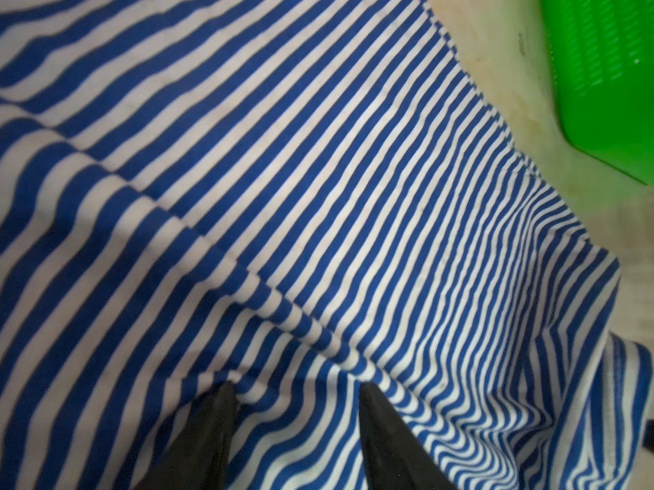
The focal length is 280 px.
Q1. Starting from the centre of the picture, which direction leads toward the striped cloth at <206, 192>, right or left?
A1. left

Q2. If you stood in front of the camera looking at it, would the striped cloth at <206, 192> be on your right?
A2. yes

